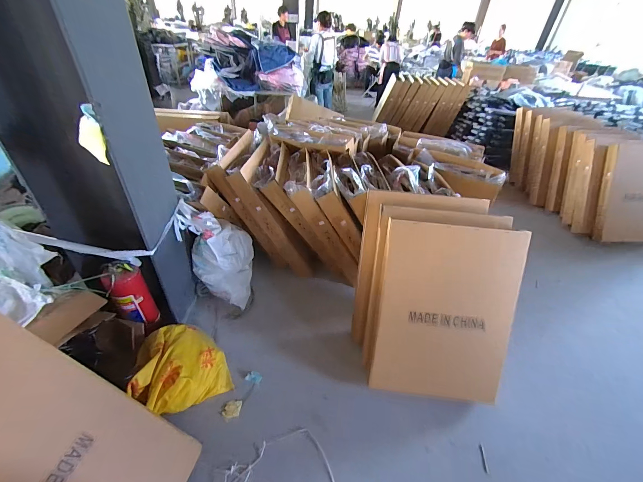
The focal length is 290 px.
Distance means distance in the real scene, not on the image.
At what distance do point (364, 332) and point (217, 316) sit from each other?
86.9 centimetres

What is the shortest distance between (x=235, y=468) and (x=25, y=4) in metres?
1.817

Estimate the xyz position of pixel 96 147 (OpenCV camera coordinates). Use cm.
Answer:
(-76.1, -31.5, 98.4)

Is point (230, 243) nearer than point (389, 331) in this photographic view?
No

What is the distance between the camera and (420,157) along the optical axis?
2028 millimetres

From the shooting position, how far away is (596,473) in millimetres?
1262

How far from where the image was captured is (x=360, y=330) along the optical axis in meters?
1.573

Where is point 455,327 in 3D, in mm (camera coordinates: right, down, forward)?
(618, 399, 1342)

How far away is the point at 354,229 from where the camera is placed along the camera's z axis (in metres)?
1.708

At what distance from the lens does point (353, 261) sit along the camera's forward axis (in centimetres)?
187.3

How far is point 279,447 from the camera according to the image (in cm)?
125.8

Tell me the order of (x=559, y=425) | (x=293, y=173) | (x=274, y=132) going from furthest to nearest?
(x=274, y=132) → (x=293, y=173) → (x=559, y=425)

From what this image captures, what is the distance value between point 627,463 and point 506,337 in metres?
0.723

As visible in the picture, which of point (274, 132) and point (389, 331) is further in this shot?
point (274, 132)

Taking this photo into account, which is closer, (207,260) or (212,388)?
(212,388)

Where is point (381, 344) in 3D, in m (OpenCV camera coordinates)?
(0.288, 0.495, 1.397)

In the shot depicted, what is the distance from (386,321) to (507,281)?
22.07 inches

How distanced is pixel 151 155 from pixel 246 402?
1.213 m

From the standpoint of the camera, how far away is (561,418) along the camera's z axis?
134.4cm

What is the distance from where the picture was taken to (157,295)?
1.587 meters

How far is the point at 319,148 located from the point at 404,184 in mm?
636

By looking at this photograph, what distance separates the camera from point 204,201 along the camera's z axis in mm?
1627

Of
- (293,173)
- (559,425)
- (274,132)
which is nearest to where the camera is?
(559,425)
